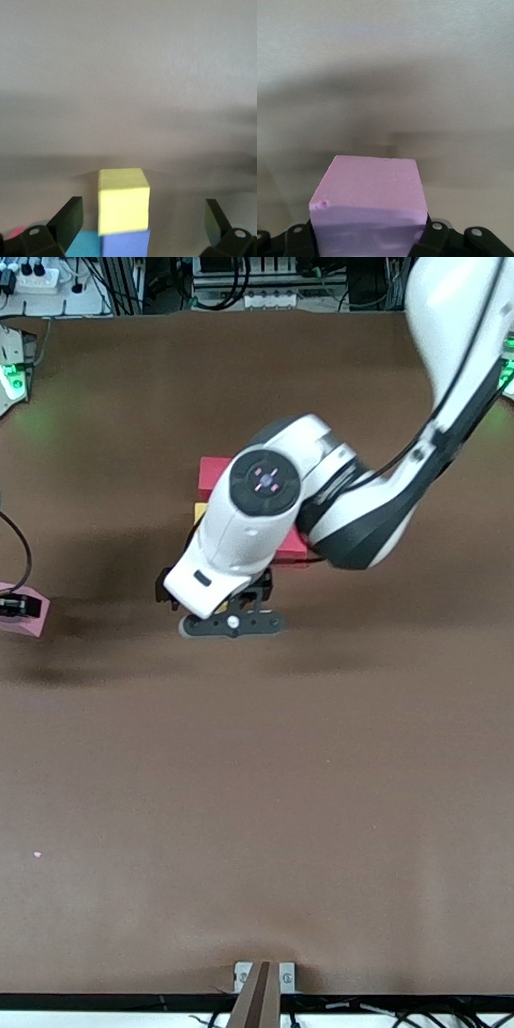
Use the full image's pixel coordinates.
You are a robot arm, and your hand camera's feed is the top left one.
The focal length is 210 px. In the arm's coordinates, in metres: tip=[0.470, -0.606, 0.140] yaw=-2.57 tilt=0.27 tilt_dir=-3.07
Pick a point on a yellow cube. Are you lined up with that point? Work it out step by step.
Yellow cube: pixel (122, 201)
Where the gripper would land: (126, 152)
Gap right in the picture ~ -0.013 m
Gap up in the picture ~ -0.033 m
Picture right, in the arm's axes = (cos(yaw), sin(yaw)) = (cos(-2.57), sin(-2.57)) = (-0.841, -0.541)
Picture up, in the arm's axes = (-sin(yaw), cos(yaw)) = (0.541, -0.841)
Move = gap right * picture right + gap up * picture up = -0.013 * (-0.841, -0.541) + (-0.033) * (0.541, -0.841) = (-0.007, 0.035) m
Goal = tip + move = (0.470, -0.606) + (-0.007, 0.035) = (0.463, -0.571) m
Distance to move = sqrt((-0.007)**2 + 0.035**2) = 0.036 m
Lined up (within 0.02 m)? 0.036 >= 0.02, so no
